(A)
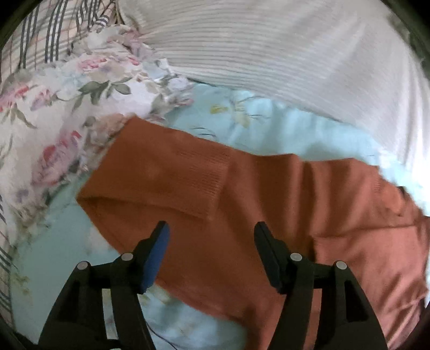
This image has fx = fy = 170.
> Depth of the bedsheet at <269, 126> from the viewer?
That's 23.0 cm.
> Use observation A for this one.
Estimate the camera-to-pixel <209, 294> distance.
Approximately 12.1 cm.
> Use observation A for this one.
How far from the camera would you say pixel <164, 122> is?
Looks like 23.6 cm.
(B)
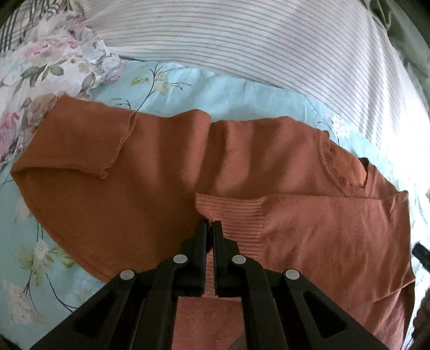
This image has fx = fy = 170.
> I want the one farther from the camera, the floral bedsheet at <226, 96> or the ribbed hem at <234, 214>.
Farther: the floral bedsheet
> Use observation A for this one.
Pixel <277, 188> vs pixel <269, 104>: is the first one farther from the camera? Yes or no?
no
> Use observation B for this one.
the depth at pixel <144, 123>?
The camera is 17.2 cm from pixel <144, 123>.
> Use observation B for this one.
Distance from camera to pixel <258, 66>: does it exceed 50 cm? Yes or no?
no
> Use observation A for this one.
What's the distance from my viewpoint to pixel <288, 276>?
Maybe 6.6 cm.
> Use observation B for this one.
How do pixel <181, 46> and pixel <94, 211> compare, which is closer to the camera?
The nearer one is pixel <94, 211>.
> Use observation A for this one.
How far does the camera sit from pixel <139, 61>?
That's 23.9 cm.
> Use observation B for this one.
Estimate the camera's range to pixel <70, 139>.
Estimated at 14.1 cm.
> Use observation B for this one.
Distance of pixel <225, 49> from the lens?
23.6 cm from the camera.
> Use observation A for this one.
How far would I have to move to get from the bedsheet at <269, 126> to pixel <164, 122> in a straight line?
Somewhere around 15.9 cm.
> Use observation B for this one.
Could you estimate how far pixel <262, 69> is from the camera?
The camera is 25.4 cm from pixel <262, 69>.
